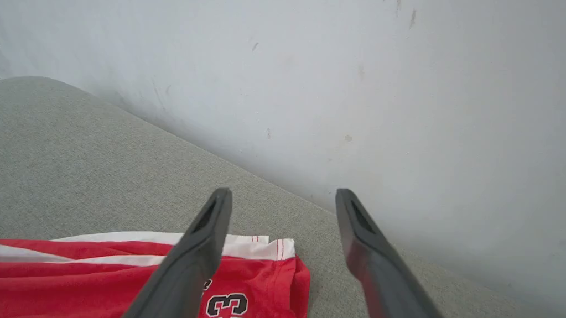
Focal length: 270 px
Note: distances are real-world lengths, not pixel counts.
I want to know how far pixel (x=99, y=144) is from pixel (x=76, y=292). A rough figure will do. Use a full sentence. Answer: A straight line from pixel (x=99, y=144) to pixel (x=76, y=292) would be 25 centimetres long.
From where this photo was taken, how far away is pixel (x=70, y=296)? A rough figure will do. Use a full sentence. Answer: Pixel (x=70, y=296) is at a depth of 20 centimetres.
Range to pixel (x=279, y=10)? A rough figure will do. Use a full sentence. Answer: Pixel (x=279, y=10) lies at roughly 33 centimetres from the camera.
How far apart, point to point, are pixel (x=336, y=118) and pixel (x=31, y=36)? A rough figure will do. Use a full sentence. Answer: The vector from pixel (x=336, y=118) to pixel (x=31, y=36) has a length of 86 centimetres.
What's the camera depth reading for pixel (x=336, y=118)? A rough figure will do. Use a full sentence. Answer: Pixel (x=336, y=118) is at a depth of 34 centimetres.
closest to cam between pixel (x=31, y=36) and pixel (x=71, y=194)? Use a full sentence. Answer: Of pixel (x=31, y=36) and pixel (x=71, y=194), the camera is closer to pixel (x=71, y=194).
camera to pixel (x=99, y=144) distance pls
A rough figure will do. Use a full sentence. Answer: Looking through the camera, pixel (x=99, y=144) is about 39 centimetres away.
